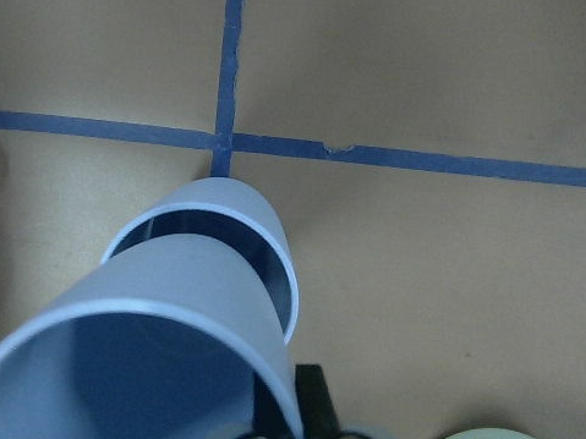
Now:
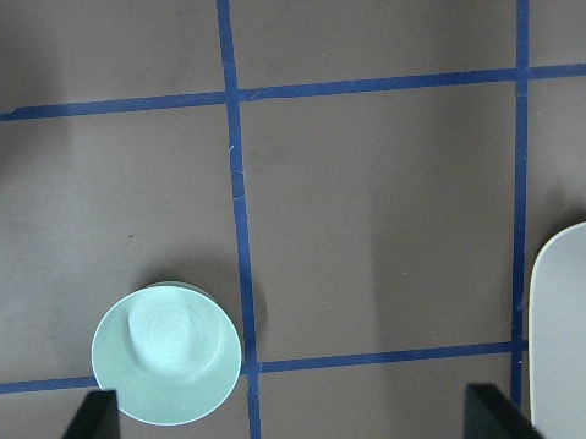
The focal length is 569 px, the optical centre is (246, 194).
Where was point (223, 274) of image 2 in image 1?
[578, 430]
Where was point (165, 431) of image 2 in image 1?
out of view
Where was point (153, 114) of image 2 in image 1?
[555, 192]
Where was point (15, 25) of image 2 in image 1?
[388, 25]
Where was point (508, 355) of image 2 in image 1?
out of view
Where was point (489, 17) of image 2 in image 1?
out of view
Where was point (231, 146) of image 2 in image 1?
out of view
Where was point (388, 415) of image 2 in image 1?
out of view
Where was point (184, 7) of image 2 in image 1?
out of view
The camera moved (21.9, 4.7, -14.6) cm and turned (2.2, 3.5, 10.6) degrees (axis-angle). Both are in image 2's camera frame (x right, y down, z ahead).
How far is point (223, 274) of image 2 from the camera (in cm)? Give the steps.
In image 1: (578, 430)
Lens distortion: small
With the camera's turn undone = (578, 430) rotated by (-2.2, -3.5, -10.6) degrees = (576, 386)
Parallax in x = 576 - 223 = 353 px
Pixels from centre = 576 - 246 = 330 px
Depth = (focal length * move right - pixels from centre * move ahead) / parallax = (569 * 21.9 - 330 * (-14.6)) / 353 = (12461.1 - (-4818)) / 353 = 17279.1 / 353 = 48.9 cm
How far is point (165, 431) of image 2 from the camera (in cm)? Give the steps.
In image 1: out of view, so can't triangulate
Estimated depth ~ 51.3 cm
